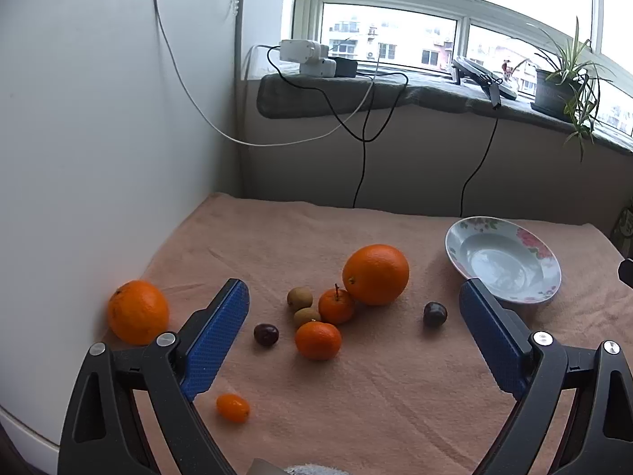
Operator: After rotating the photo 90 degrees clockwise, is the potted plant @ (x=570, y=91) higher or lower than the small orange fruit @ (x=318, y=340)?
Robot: lower
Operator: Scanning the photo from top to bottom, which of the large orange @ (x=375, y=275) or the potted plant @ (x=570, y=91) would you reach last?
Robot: the large orange
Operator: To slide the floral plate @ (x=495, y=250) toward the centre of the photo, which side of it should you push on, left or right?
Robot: right
